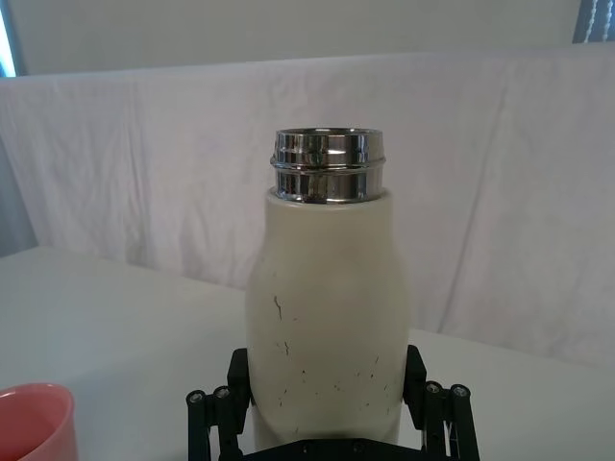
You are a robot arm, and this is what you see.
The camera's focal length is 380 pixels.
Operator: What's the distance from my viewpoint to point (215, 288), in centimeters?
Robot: 53.8 centimeters
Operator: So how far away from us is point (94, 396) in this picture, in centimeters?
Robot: 33.5 centimeters
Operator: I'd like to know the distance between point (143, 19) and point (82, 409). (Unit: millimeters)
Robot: 874 millimeters
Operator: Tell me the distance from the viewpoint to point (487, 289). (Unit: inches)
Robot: 17.7 inches
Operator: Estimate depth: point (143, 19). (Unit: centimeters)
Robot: 86.9 centimeters
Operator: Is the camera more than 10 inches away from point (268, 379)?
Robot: No
